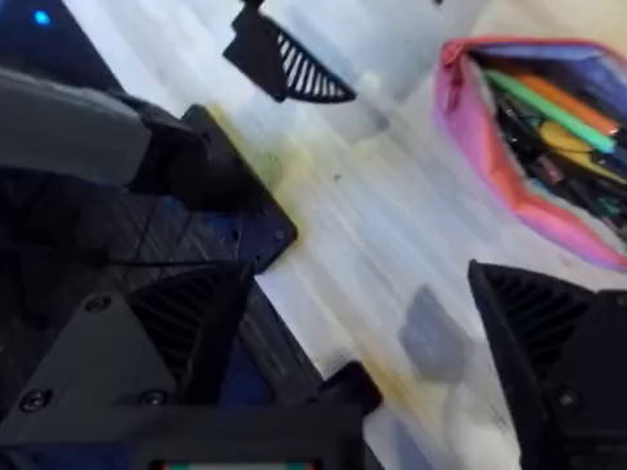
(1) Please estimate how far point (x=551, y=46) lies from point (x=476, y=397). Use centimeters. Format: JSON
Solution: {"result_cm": 27.9}
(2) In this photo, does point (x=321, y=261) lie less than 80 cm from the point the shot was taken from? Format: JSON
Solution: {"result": true}
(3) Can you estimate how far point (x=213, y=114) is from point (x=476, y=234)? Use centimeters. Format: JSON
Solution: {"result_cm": 31.9}
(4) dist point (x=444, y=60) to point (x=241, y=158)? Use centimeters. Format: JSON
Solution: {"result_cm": 25.7}
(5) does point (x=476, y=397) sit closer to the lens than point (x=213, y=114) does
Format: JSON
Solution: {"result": true}
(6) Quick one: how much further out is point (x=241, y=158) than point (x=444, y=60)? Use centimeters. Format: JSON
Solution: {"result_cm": 18.7}
